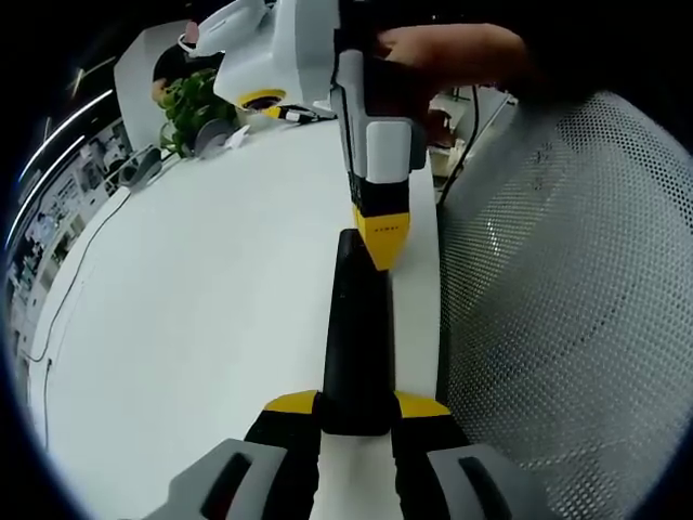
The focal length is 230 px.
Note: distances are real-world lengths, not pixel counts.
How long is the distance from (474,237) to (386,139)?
0.113 meters

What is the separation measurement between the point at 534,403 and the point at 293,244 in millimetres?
212

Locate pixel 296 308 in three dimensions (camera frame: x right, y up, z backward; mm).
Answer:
(-45, -22, -160)

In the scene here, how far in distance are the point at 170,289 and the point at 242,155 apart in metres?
0.319

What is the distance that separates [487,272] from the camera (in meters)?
0.137

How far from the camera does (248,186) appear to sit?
0.273 m

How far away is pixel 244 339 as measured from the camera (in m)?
0.145

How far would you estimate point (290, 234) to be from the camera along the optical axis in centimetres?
20.7

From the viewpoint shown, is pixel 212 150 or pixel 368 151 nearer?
pixel 368 151

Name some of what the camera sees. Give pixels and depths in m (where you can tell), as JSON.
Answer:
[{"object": "white table", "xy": [195, 314], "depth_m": 0.156}, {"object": "remote control", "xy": [355, 336], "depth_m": 0.134}, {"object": "plant", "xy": [193, 103]}]

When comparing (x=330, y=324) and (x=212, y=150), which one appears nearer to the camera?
(x=330, y=324)

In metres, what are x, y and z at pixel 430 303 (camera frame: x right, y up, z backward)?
(0.052, -0.019, -0.158)

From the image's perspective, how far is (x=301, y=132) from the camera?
16.18 inches

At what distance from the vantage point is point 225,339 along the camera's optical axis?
0.144 metres

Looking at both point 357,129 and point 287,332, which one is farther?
point 287,332

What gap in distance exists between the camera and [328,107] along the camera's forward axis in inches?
17.41

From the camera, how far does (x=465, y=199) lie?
0.184 m

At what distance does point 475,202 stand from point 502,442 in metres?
0.177
